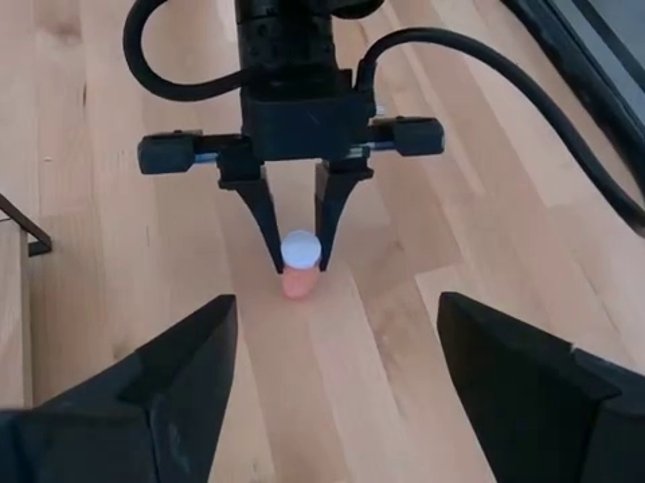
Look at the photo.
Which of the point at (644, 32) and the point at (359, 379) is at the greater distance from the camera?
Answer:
point at (644, 32)
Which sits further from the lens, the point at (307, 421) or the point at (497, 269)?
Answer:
point at (497, 269)
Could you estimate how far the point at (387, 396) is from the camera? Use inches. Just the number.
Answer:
12.4
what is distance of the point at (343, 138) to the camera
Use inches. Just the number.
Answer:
8.9
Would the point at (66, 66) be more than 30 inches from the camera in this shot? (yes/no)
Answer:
No.
